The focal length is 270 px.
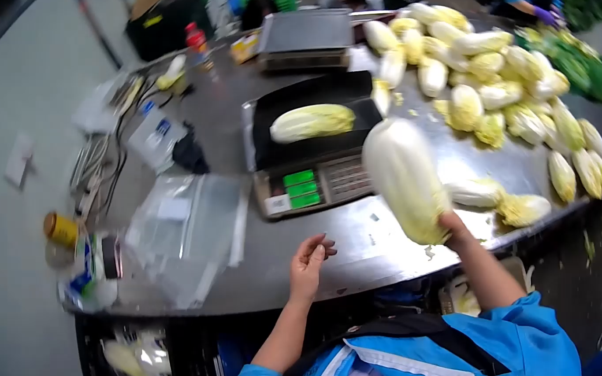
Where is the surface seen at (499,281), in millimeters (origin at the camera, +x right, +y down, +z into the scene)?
(300, 153, 319)

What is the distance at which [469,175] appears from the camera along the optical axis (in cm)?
67.9

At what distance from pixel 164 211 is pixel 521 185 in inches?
44.71

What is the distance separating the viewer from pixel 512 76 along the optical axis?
0.665m

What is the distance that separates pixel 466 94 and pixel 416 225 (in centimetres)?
64.0

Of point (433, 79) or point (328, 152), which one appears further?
point (433, 79)

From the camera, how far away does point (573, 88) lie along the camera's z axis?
0.777 metres

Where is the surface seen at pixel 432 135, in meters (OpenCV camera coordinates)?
(0.403, -0.162, 0.752)

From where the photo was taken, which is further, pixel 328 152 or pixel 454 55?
pixel 454 55

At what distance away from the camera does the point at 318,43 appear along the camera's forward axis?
863mm

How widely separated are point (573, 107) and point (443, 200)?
1.265 meters

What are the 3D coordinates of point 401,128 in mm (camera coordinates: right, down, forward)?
(130, -78, 332)

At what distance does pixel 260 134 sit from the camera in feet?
2.347

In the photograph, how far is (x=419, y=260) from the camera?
612 mm

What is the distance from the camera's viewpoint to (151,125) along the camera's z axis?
961 mm

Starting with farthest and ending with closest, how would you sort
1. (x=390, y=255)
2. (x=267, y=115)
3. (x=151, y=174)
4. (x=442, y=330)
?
(x=151, y=174), (x=267, y=115), (x=390, y=255), (x=442, y=330)

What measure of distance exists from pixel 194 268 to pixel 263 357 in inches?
14.56

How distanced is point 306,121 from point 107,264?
80.6cm

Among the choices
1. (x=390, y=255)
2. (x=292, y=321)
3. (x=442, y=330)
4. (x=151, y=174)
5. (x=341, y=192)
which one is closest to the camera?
(x=442, y=330)

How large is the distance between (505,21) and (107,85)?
2436 millimetres

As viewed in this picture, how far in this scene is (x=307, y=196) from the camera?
69.1 centimetres

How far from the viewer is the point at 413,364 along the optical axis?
0.200 m

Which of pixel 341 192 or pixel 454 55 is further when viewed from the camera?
pixel 454 55
